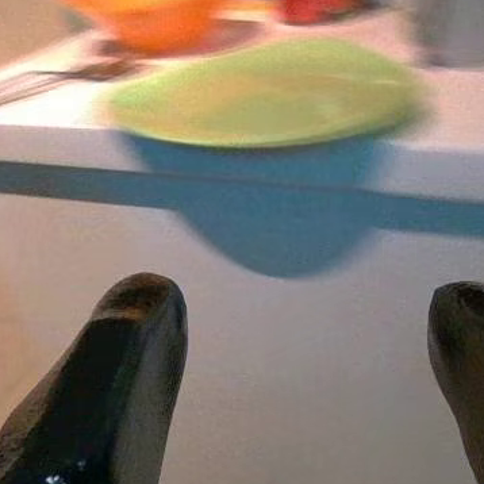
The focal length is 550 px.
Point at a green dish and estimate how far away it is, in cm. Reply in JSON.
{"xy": [260, 111], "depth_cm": 37.5}
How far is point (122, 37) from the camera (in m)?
0.54
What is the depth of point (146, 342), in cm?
7.5
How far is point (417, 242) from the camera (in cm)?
36.2
